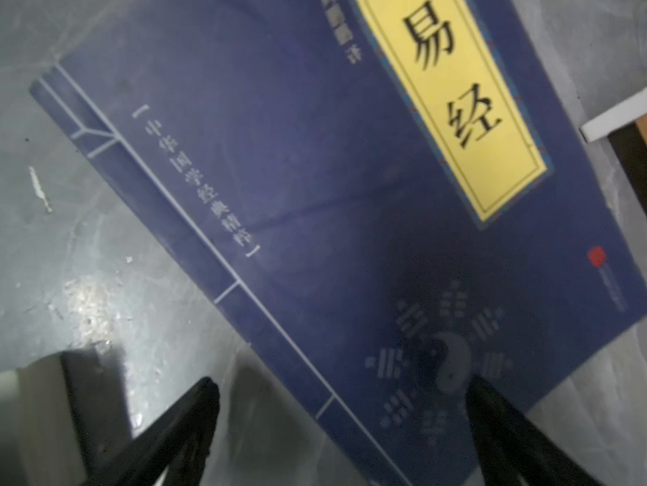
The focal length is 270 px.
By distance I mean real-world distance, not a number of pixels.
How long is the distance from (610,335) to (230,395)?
16.7cm

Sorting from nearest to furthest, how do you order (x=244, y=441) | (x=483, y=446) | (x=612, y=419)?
1. (x=483, y=446)
2. (x=244, y=441)
3. (x=612, y=419)

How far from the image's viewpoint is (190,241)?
9.0 cm

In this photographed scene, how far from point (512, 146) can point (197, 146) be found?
0.12 meters

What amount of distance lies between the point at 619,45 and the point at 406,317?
0.28 metres

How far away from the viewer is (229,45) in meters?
0.09

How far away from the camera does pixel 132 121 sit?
85 mm

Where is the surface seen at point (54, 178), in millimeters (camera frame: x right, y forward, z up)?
(-103, 111, 23)

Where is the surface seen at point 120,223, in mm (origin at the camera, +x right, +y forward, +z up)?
(-80, 113, 7)

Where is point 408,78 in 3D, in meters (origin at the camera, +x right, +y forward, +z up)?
(0.031, 0.096, 0.056)

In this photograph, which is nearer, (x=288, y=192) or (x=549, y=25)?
(x=288, y=192)

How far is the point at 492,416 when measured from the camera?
0.08 m

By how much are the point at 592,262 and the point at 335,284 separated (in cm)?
11.7

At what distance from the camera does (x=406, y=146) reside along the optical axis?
9.9 cm

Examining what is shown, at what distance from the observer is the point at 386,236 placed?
10.0 cm

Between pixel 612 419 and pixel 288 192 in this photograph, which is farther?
pixel 612 419

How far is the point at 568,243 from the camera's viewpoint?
0.371ft

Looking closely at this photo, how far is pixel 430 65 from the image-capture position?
97 mm

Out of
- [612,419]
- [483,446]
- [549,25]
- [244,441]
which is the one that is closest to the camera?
[483,446]

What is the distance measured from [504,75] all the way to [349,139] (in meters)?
0.07

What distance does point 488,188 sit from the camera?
0.11m

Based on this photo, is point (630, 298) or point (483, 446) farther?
point (630, 298)

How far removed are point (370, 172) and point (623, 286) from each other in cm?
12.9
